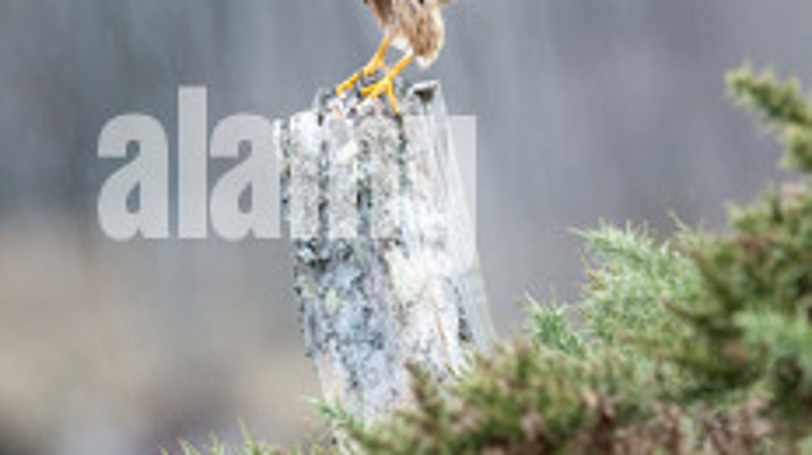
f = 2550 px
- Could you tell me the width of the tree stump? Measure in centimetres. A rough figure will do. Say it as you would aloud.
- ten centimetres
